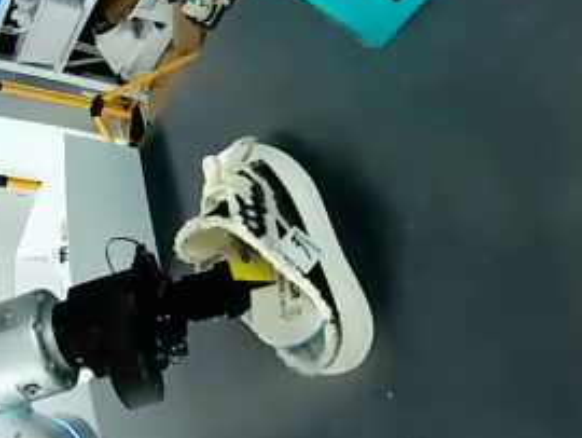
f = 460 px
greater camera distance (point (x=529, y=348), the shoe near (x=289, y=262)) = The shoe near (x=289, y=262).
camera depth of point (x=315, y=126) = 17.9 in.
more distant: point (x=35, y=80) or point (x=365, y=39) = Point (x=35, y=80).
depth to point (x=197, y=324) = 21.4 in.
